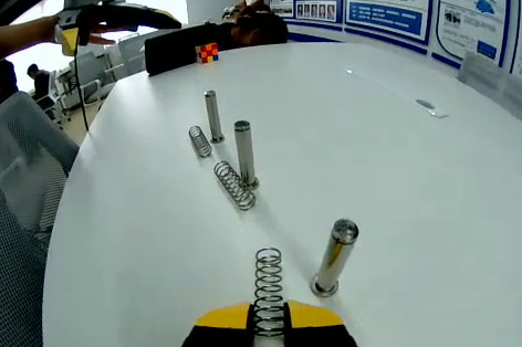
width of the spring in scene (centimetres) ... 1.6
camera range to the spring (centimetres) ... 12.9
